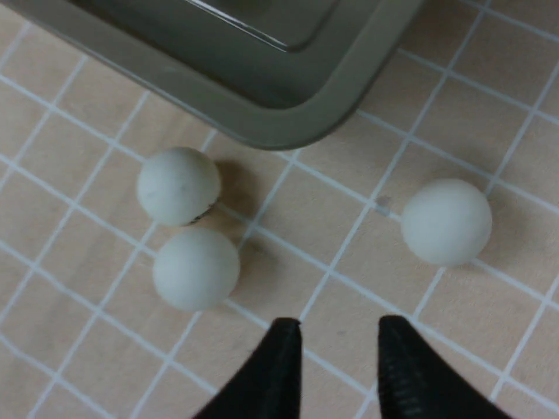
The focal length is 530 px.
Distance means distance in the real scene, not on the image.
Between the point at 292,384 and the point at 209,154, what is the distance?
0.210 m

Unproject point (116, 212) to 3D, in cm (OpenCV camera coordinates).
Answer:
(-8.9, 0.2, 29.7)

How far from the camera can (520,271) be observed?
24.4cm

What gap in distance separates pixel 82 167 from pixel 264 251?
0.381 ft

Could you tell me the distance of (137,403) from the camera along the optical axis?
0.273 m

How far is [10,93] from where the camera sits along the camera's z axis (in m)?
0.328

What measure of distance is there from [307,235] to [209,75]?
0.105 meters

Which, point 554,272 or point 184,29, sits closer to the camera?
point 554,272

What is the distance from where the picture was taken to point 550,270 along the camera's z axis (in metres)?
0.241

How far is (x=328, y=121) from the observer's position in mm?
186

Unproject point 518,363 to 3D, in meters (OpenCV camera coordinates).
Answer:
(0.110, 0.071, 0.236)

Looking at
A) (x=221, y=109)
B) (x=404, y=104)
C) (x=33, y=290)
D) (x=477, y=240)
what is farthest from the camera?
(x=33, y=290)

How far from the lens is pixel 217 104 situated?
0.646 feet

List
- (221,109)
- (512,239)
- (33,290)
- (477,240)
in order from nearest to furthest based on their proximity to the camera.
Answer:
(221,109), (477,240), (512,239), (33,290)

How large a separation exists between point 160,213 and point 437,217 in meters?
0.130

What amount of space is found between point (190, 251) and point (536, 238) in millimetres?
163

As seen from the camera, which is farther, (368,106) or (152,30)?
(152,30)

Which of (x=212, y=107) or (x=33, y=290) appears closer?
(x=212, y=107)

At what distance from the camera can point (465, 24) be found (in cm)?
27.5

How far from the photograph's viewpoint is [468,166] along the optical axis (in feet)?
0.850

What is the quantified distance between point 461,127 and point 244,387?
0.216 metres

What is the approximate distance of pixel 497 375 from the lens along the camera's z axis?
23.7 centimetres

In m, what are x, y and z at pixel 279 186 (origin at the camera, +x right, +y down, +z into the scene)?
(0.000, -0.012, 0.279)
